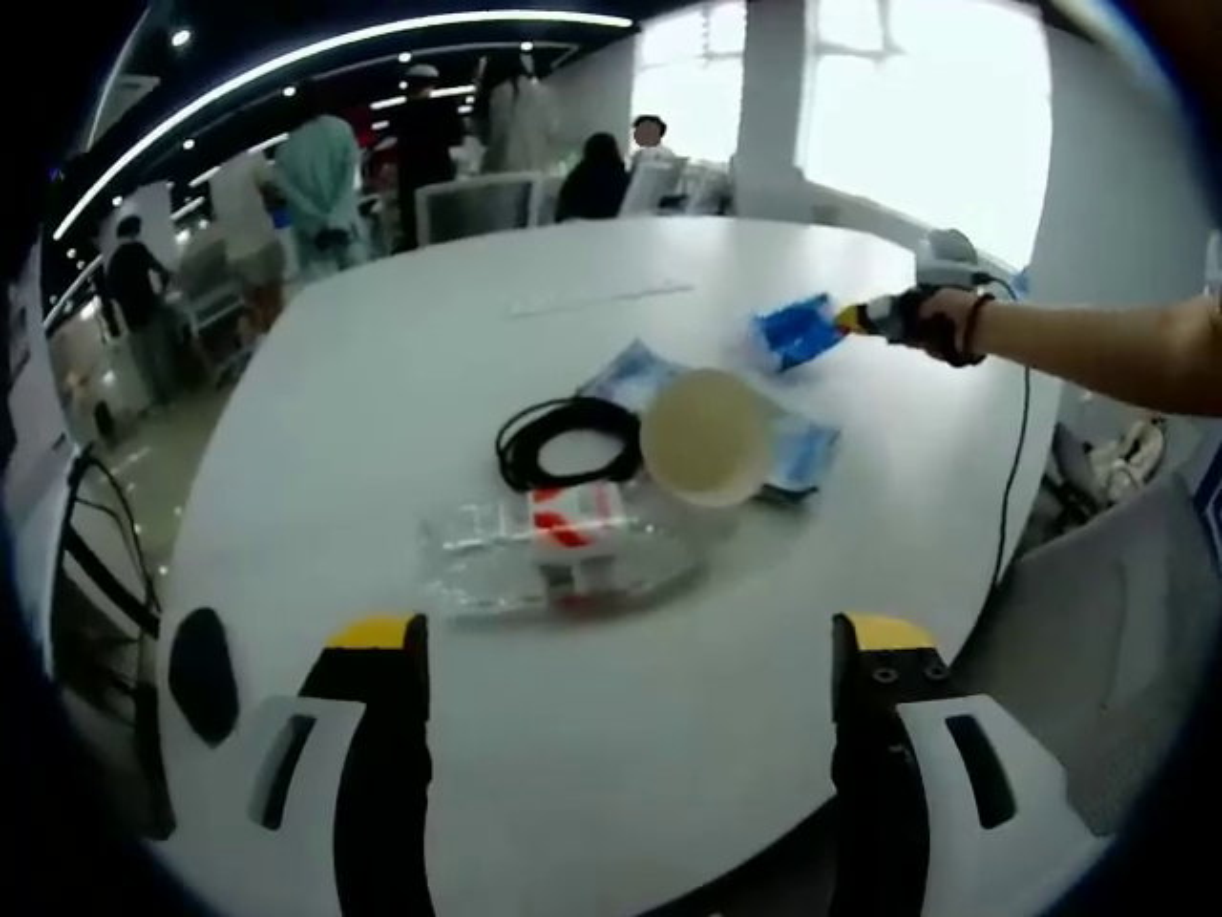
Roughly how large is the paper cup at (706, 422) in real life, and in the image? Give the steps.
Real size ≈ 7.0 cm
Opposite edges: (706, 369), (706, 507)
Size in pixels = 507 - 369 = 138 px
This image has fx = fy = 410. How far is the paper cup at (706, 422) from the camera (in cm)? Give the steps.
Depth = focal length × real size / size in pixels = 410 × 7.0 / 138 = 20.8 cm
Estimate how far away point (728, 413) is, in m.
0.202
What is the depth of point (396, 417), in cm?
33.6
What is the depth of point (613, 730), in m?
0.163
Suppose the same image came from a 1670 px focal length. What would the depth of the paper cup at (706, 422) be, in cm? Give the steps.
Depth = focal length × real size / size in pixels = 1670 × 7.0 / 138 = 84.7 cm
